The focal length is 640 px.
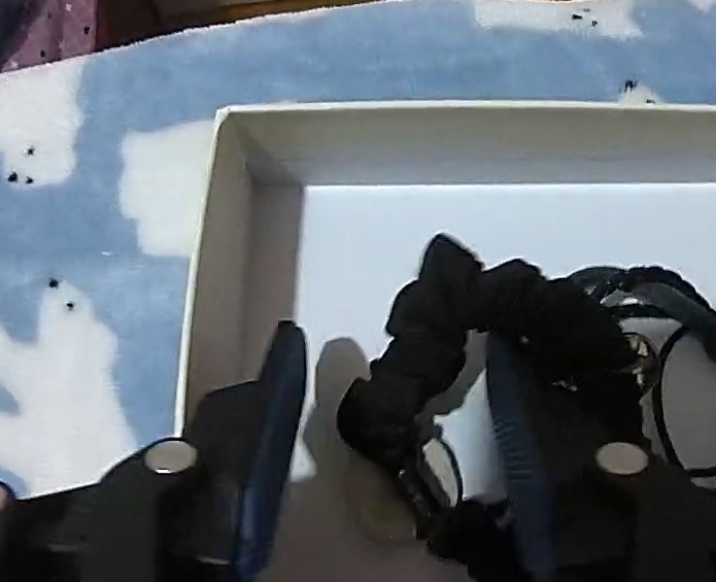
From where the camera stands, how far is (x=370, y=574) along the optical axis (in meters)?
0.130

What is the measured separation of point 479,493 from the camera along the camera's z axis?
0.133 m

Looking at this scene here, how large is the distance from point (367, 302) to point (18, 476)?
0.098 m

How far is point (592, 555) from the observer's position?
0.068 meters

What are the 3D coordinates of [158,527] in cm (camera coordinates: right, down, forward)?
(-2.4, 2.9, 7.1)

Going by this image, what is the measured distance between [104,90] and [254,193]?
6.2 centimetres

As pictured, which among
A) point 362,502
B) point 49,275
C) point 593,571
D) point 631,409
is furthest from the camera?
point 49,275

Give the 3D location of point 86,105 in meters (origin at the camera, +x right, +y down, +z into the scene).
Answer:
(-0.080, -0.051, 0.167)

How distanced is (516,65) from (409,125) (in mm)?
51

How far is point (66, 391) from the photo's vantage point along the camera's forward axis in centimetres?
14.4

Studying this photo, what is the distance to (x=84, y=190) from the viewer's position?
6.28 inches

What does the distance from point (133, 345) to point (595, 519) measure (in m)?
0.113

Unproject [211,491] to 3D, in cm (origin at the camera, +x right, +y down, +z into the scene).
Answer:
(-2.0, 2.7, 8.1)

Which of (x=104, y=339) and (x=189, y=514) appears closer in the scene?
(x=189, y=514)

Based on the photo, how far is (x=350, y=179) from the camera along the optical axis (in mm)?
153

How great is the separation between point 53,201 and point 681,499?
160 millimetres

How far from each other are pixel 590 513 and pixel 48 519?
0.072 m

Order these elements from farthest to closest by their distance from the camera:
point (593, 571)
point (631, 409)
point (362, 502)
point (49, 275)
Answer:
point (49, 275) > point (362, 502) > point (631, 409) > point (593, 571)

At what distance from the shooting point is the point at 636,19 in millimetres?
167

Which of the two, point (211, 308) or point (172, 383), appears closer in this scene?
point (211, 308)

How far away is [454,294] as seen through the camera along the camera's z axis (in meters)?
0.113

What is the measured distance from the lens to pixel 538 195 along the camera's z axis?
15.2 cm
